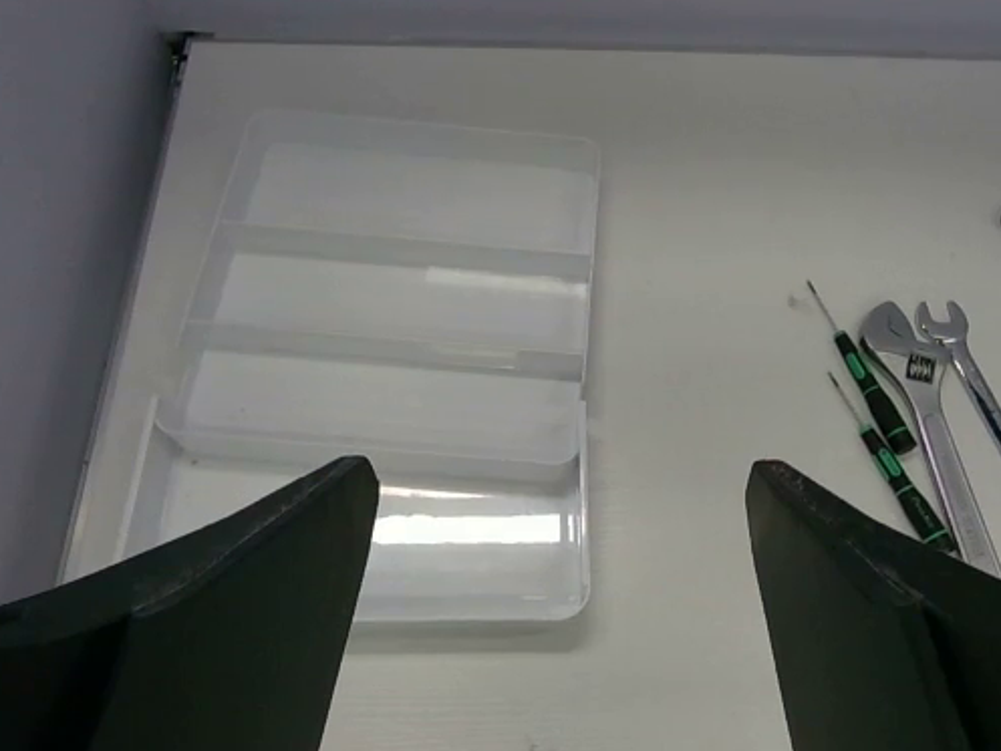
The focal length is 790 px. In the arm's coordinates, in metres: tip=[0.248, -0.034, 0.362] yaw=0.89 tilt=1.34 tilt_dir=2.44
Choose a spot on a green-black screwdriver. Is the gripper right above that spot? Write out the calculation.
Green-black screwdriver: pixel (927, 518)
Spot straight below the gripper: (536, 677)
Offset right in the picture: about 0.248 m
Offset up in the picture: about 0.097 m
Picture right, in the arm's axes = (cos(yaw), sin(yaw)) = (cos(0.89), sin(0.89)) = (0.629, 0.777)
Picture up, in the arm's axes = (-sin(yaw), cos(yaw)) = (-0.777, 0.629)
Move = offset right * picture right + offset up * picture up = 0.248 * (0.629, 0.777) + 0.097 * (-0.777, 0.629) = (0.081, 0.254) m
New position = tip + move = (0.248, -0.034) + (0.081, 0.254) = (0.329, 0.220) m
Distance to move = sqrt(0.081^2 + 0.254^2) = 0.267 m
Lined up (within 0.02 m)? 0.267 >= 0.02, so no
